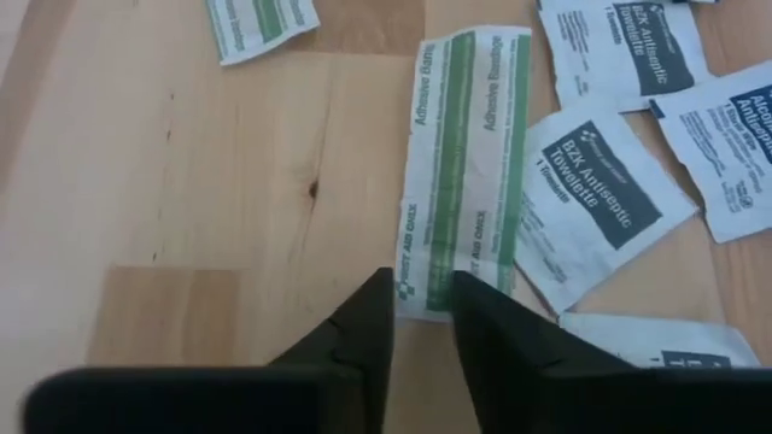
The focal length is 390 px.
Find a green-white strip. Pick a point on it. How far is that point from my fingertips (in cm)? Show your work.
Where the fingertips would meet: pixel (424, 284), depth ~ 10.9 cm
Green-white strip: pixel (462, 44), depth ~ 11.7 cm
Ahead = object depth - fingertip depth = 11.7 - 10.9 = 0.8 cm
Right of the fingertips ~ 1.2 cm
Down from the fingertips ~ -7.0 cm
Total distance = sqrt(ahead**2 + right**2 + down**2) = sqrt(0.8**2 + 1.2**2 + (-7.0)**2) = 7.1 cm
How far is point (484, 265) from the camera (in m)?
0.104
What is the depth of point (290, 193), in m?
0.105
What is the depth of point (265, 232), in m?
0.102
